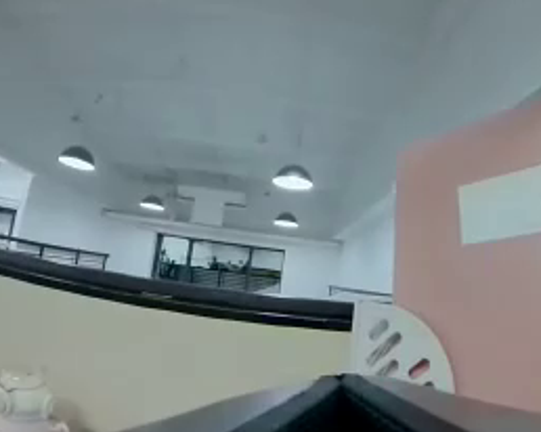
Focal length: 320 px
(1) How far are the holder near x=399, y=351 and the surface at x=103, y=5 from each other? I need it in metres.
Solution: Around 3.94 m
(2) How much distance separates the camera from the surface at x=103, y=5? I need it in metres.
Solution: Around 2.84 m
(3) In this image, is the holder near x=399, y=351 over 0.2 m away from the camera? Reply YES or NO.
Solution: YES
(4) Estimate the distance from the camera to the surface at x=535, y=22. I need it in metres.
Solution: Around 1.19 m
(5) the depth at the surface at x=248, y=49? I need it in metres.
Solution: Around 3.24 m
(6) From the camera, how far is the surface at x=89, y=84? I need it in metres.
Solution: Around 4.03 m
(7) Say the depth of the surface at x=107, y=78. I need it in metres.
Solution: Around 3.91 m
(8) Give the depth of the surface at x=168, y=36 relative to the camera. I need it in metres.
Solution: Around 3.21 m
